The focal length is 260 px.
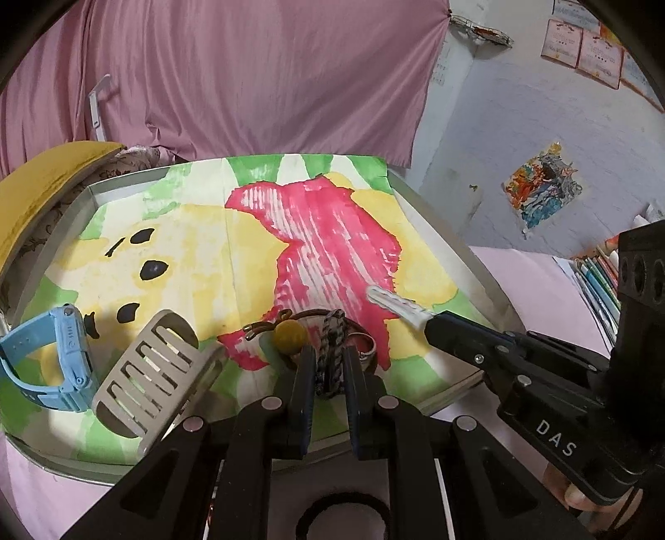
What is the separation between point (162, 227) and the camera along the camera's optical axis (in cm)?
18.0

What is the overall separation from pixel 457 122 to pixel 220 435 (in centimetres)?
152.1

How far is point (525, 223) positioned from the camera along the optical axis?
2.583ft

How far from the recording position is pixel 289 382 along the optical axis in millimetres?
92

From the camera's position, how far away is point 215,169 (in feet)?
0.696

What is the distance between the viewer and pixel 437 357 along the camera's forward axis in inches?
6.11

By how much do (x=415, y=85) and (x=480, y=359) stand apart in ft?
4.278

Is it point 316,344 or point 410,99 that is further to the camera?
point 410,99

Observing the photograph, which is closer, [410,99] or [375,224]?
[375,224]

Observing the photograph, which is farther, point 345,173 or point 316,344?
point 345,173

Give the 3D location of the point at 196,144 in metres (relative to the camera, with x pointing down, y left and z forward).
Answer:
(-0.664, 0.605, 0.920)

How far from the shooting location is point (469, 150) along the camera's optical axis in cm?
100.6

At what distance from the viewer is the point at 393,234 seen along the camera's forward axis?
0.239 meters

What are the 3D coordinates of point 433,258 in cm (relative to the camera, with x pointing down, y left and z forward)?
(-2.9, -10.0, 22.8)

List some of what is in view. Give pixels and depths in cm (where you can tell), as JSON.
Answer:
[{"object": "tray", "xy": [449, 245], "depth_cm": 21.6}, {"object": "painted sheet", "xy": [175, 249], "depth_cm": 16.9}, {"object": "patterned hair clip", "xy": [331, 345], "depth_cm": 12.8}, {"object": "blue watch", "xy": [54, 353]}, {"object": "brown hair tie", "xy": [291, 320]}, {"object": "ring", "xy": [368, 347]}]

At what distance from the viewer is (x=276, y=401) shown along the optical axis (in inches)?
2.99

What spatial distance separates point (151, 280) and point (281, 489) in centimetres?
15.1

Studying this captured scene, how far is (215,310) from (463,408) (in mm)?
171
